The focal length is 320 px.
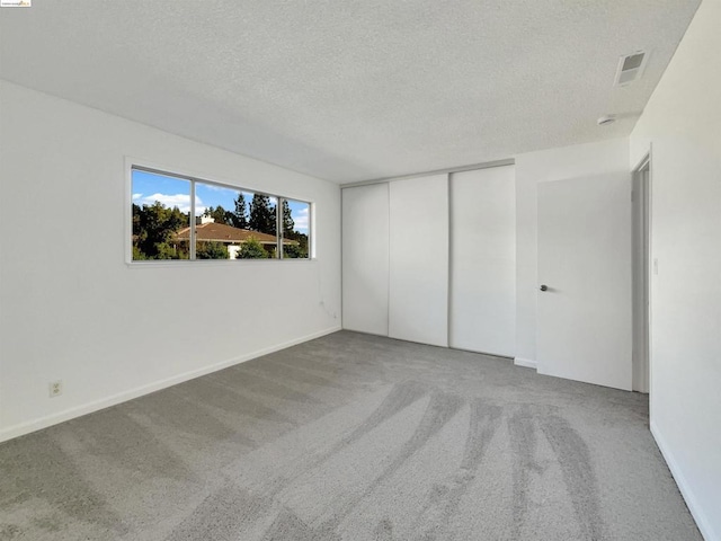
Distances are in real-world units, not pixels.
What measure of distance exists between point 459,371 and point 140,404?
3096 millimetres

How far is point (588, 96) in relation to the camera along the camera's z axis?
7.79ft

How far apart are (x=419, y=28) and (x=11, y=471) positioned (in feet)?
11.3

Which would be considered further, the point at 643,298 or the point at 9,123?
the point at 643,298

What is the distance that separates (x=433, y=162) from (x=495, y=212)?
1.01 m

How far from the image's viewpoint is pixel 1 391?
2.19 meters

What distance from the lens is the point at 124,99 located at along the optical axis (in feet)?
8.06

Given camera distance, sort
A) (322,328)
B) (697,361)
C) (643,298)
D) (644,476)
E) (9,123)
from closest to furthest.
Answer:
(697,361), (644,476), (9,123), (643,298), (322,328)

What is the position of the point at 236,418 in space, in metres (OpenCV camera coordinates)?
(-0.98, 1.17, 2.50)

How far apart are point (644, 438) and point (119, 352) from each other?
414 cm

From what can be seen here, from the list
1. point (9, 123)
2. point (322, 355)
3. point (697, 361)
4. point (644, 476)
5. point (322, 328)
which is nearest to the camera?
point (697, 361)

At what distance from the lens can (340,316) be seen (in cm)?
547

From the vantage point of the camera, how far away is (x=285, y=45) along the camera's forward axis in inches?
70.9

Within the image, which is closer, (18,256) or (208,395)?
(18,256)

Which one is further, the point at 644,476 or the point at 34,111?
the point at 34,111

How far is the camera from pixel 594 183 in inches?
124

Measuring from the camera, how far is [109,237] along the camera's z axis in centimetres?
270

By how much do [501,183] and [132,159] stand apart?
3.98m

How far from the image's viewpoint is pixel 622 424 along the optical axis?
240 cm

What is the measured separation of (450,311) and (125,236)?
3.79m

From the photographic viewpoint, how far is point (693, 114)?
5.22 ft

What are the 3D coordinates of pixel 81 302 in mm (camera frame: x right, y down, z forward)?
(-2234, 257, 2543)

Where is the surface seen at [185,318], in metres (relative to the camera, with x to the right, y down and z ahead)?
(-1.79, 0.49, 3.25)
